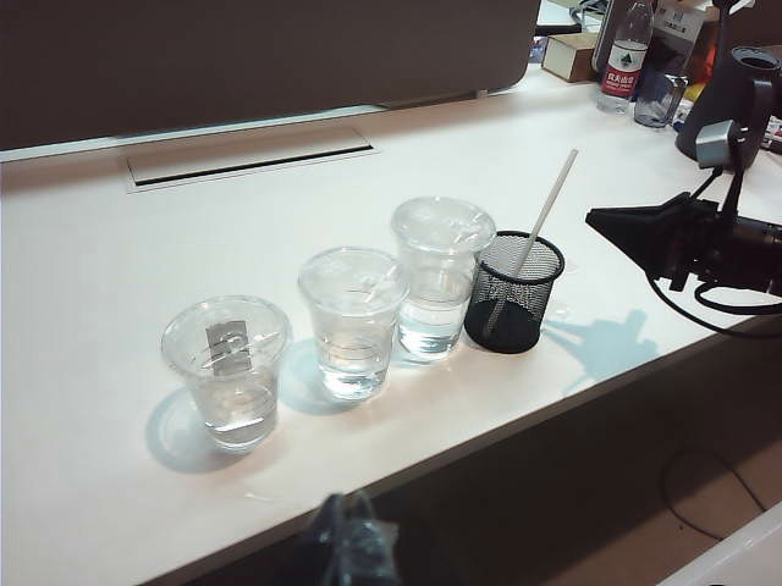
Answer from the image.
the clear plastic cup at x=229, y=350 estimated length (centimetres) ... 12
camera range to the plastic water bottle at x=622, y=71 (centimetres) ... 111
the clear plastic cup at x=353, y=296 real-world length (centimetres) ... 14
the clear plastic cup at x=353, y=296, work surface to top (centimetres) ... 13
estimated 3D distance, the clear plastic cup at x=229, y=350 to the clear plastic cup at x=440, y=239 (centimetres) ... 20
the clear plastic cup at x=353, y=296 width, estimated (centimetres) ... 8
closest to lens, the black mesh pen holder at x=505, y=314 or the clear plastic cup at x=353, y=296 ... clear plastic cup
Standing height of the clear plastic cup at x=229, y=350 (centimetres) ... 11
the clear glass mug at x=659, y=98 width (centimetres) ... 8
